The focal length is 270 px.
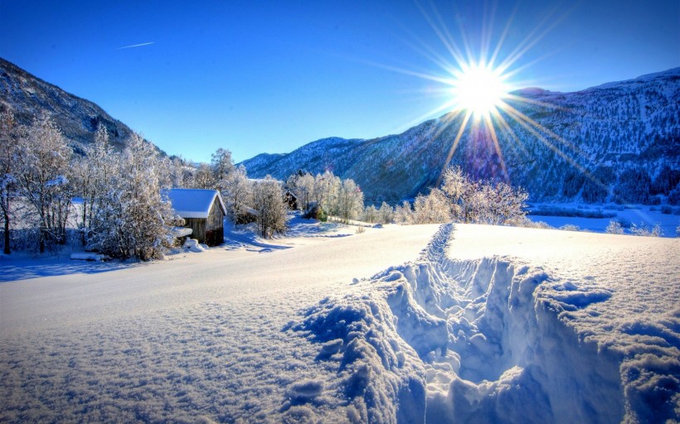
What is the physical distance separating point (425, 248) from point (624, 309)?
7.63m

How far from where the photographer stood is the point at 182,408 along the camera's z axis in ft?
6.78

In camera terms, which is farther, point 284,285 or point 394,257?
point 394,257

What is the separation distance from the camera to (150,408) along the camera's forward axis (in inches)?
81.7

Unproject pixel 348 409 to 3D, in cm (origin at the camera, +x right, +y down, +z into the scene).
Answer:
(7, 155, 213)

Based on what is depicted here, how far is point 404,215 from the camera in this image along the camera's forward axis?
62656mm

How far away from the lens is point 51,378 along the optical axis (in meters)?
2.47

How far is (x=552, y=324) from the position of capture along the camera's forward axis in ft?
10.5

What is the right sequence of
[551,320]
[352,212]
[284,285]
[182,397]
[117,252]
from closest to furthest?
[182,397], [551,320], [284,285], [117,252], [352,212]

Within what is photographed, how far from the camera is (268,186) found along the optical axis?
35.8 m

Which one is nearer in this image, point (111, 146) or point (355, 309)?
point (355, 309)

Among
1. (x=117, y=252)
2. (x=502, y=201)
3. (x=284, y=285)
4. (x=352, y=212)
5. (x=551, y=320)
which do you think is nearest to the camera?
(x=551, y=320)

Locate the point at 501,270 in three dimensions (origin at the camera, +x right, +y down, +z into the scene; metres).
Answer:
(3.32, 1.20, 5.59)

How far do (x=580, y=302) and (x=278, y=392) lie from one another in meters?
3.53

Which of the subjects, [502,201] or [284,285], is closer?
[284,285]

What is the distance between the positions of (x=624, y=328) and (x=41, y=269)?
19497 mm

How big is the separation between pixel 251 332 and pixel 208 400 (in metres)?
1.16

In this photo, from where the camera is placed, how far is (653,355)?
2.25 m

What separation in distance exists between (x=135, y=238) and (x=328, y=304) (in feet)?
54.4

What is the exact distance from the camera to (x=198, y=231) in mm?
24188

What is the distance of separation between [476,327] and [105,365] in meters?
5.26

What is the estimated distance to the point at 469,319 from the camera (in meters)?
5.25

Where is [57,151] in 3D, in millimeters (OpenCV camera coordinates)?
(-16912, -3601, 16297)
